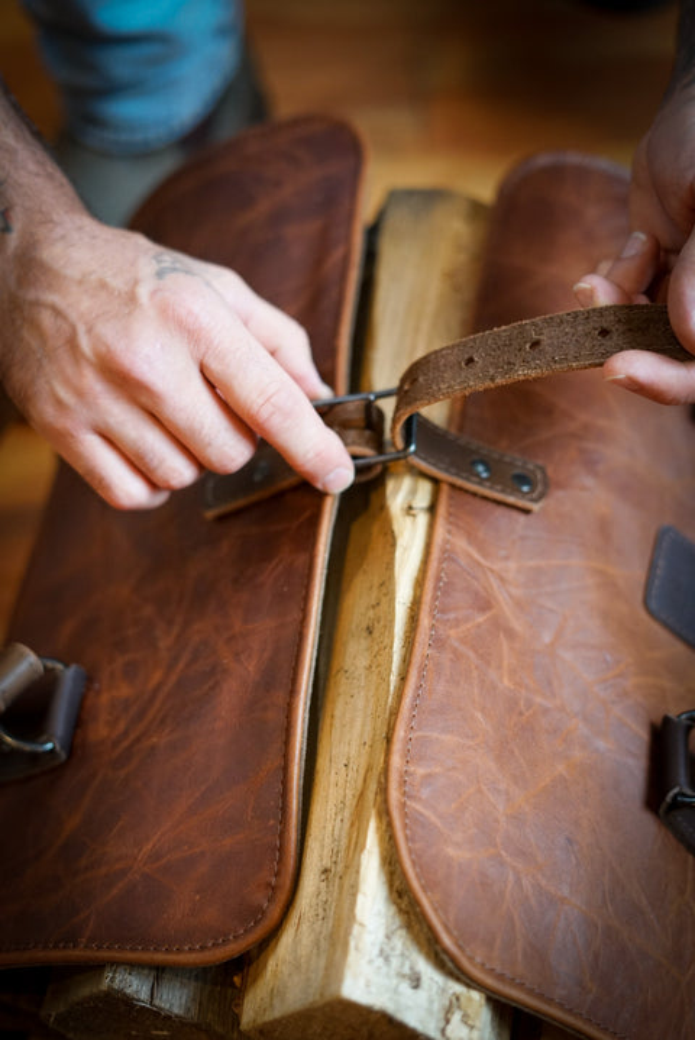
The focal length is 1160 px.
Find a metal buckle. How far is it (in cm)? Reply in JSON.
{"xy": [372, 399], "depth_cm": 44.7}
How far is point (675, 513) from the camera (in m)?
0.481
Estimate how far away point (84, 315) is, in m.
0.447
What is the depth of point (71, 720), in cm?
45.4
